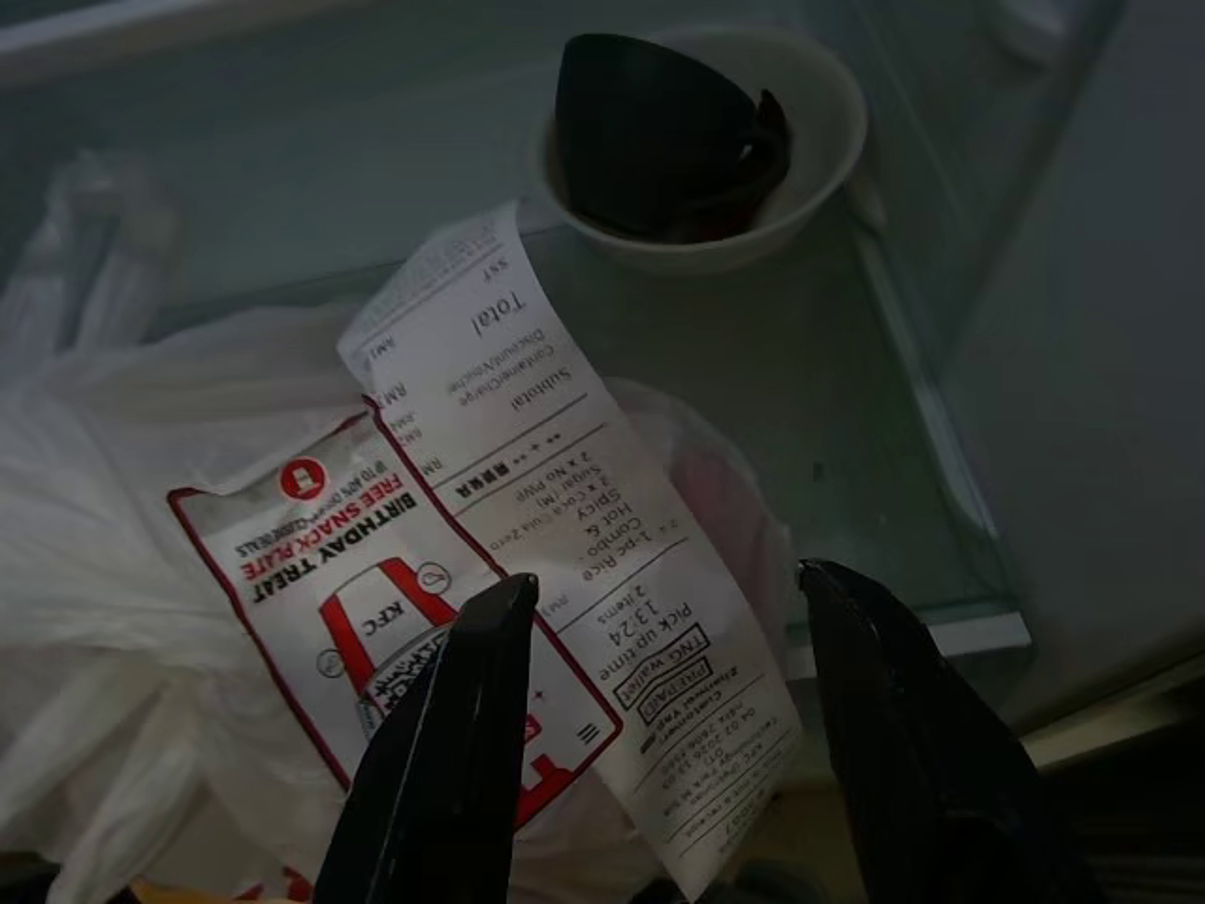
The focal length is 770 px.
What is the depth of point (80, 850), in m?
0.17
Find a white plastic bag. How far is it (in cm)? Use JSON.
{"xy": [211, 405], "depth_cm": 17.5}
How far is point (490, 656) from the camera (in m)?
0.09
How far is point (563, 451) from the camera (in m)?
0.16
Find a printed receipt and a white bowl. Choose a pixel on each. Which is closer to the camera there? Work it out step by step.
Printed receipt: pixel (492, 400), depth ≈ 16.0 cm
White bowl: pixel (814, 85), depth ≈ 32.8 cm
Compare the depths: 16.0 < 32.8
Closer to the camera: printed receipt
